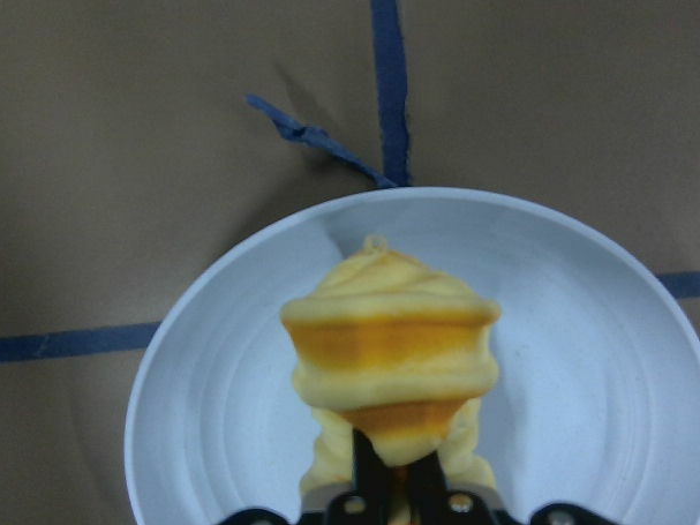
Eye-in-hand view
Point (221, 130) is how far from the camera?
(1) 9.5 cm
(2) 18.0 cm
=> 2
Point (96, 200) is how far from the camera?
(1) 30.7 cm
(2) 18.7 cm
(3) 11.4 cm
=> 2
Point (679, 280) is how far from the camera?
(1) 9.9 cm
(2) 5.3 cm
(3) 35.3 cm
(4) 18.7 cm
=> 4
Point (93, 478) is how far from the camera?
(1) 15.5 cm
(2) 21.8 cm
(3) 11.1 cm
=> 2
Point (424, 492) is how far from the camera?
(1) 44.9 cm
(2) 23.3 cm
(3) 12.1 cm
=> 3
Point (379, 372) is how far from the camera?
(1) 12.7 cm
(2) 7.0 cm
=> 1
